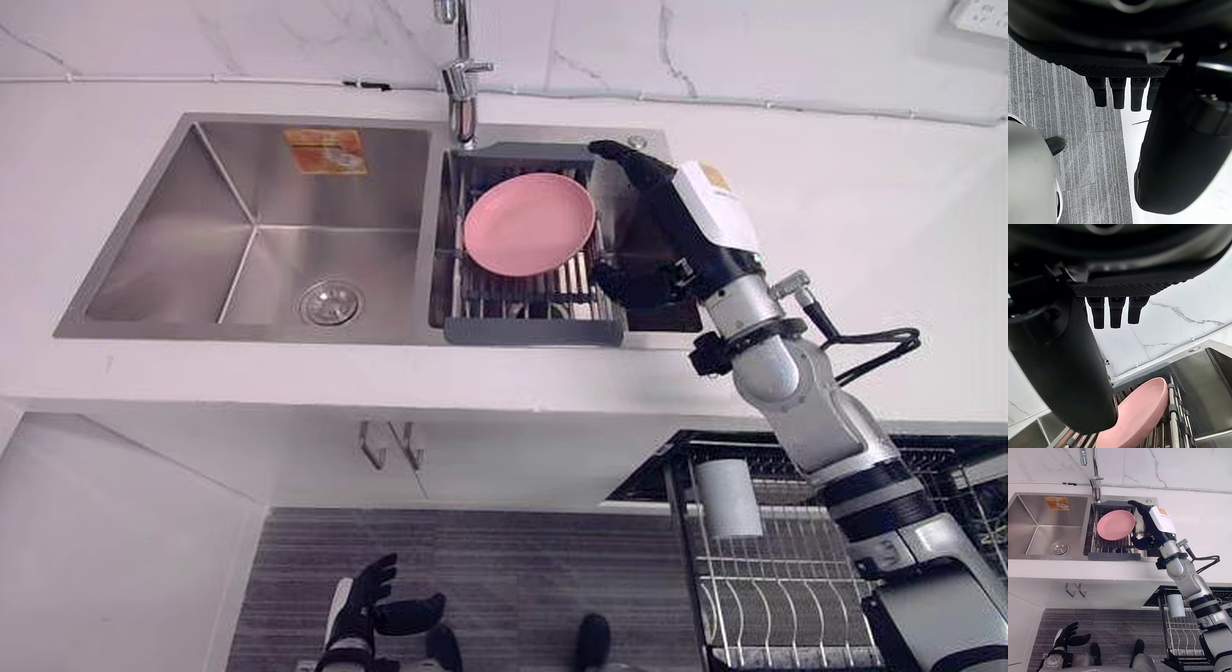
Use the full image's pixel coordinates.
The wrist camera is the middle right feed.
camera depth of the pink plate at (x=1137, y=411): 11.9 inches
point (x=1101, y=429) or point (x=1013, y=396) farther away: point (x=1013, y=396)
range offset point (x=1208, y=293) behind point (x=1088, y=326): 15.4 inches
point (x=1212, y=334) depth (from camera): 17.8 inches
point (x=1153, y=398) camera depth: 11.2 inches
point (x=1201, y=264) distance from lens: 2.0 inches
